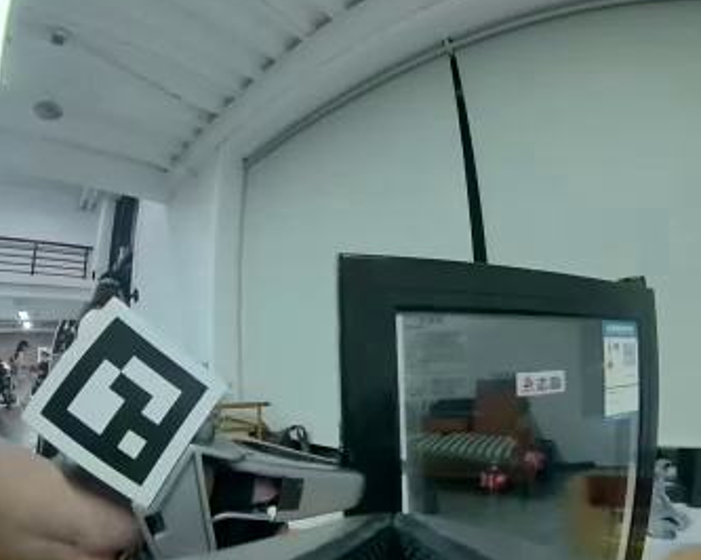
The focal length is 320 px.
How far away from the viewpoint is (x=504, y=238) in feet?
3.900

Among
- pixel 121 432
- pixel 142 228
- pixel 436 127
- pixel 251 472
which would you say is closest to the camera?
pixel 121 432

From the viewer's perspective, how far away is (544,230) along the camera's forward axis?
1086 millimetres

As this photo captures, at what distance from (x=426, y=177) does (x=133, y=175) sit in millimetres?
2657

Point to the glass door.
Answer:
[518,413]

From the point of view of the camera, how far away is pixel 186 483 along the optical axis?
0.119 m

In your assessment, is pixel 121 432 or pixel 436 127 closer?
pixel 121 432

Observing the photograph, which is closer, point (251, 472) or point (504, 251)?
point (251, 472)

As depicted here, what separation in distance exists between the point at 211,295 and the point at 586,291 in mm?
2241

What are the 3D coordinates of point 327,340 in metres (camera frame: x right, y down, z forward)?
(-0.127, 0.314, 1.674)

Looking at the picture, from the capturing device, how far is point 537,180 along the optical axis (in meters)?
1.130

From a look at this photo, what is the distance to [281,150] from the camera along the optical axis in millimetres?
2188

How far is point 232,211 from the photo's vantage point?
2.331m

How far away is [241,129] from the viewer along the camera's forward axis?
217.9cm

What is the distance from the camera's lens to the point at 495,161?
1.258 m

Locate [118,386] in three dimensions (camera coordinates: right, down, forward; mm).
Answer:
(-104, 42, 123)

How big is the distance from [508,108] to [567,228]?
612mm

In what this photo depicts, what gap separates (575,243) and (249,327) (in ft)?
6.388
